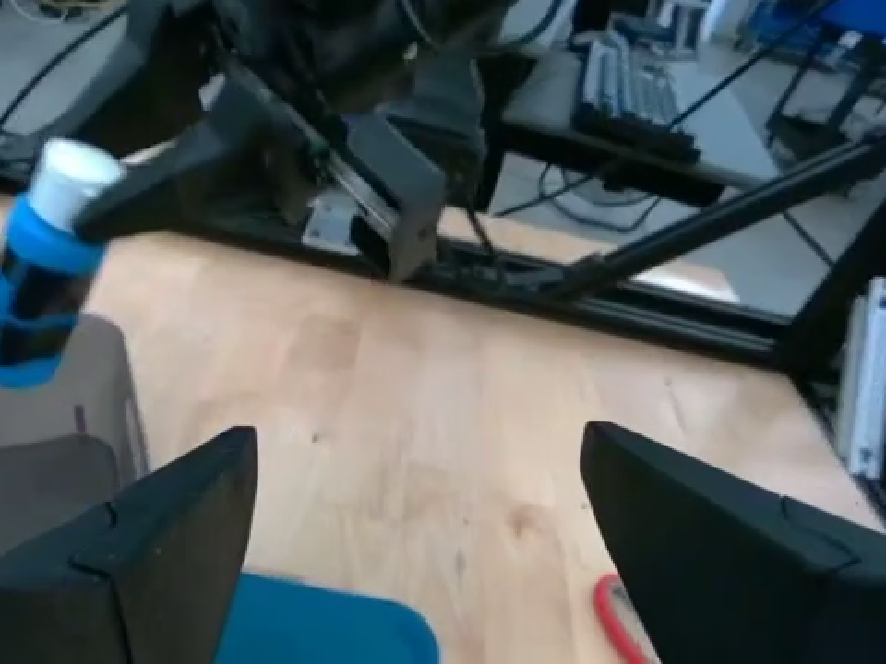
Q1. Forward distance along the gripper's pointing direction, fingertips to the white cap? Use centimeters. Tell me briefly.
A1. 10.8 cm.

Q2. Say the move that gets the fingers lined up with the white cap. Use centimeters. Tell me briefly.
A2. 10.4 cm left and 4.1 cm up.

